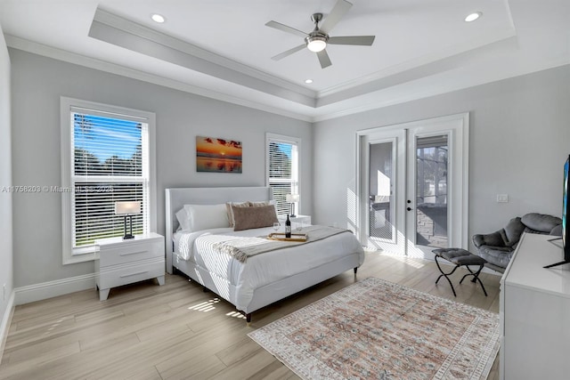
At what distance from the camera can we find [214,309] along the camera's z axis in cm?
279

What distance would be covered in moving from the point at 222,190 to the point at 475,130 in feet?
13.3

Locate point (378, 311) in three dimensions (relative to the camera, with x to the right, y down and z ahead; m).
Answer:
(0.97, 1.25, 2.70)

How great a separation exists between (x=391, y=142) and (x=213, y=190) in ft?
10.9

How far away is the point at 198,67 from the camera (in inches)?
140

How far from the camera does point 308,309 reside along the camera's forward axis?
2748mm

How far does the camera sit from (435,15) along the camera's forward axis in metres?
2.76

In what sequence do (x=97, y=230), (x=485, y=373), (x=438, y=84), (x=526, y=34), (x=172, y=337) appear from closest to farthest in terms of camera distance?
(x=485, y=373) → (x=172, y=337) → (x=526, y=34) → (x=97, y=230) → (x=438, y=84)

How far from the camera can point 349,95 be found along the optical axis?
4680 mm

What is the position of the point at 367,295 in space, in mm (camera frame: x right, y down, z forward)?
(966, 1242, 3059)

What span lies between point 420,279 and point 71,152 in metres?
4.77

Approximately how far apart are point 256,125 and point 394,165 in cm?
270

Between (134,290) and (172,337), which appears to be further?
(134,290)

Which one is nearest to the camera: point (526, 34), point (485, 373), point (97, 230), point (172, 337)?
point (485, 373)

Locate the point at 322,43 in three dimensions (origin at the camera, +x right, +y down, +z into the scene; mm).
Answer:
(396, -1536, 2727)

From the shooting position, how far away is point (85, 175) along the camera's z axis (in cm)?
327

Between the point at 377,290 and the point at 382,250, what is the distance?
202cm

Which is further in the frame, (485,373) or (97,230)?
(97,230)

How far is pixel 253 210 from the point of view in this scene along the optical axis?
392 cm

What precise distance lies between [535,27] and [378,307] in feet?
10.6

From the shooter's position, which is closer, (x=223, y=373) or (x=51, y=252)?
(x=223, y=373)

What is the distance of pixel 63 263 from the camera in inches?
122

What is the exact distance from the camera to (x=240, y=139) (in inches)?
190
